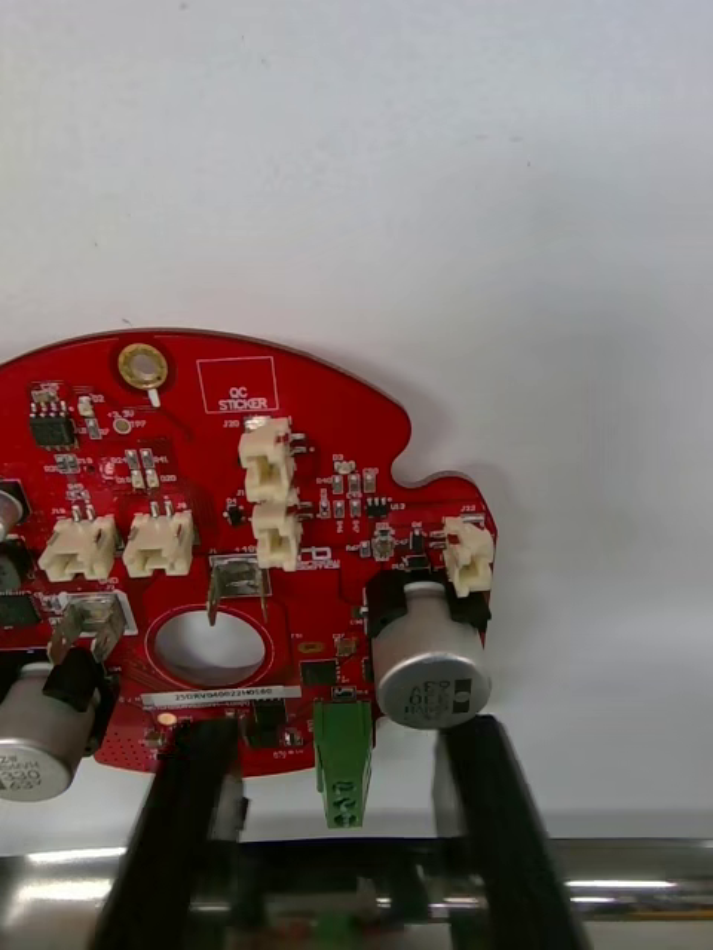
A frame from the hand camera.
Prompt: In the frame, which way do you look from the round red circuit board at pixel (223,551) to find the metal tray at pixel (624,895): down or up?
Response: down

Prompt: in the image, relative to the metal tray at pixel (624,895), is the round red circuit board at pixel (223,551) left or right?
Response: left

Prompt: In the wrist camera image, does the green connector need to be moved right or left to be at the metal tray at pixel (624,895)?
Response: right

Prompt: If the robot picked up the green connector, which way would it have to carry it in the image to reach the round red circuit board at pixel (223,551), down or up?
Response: up

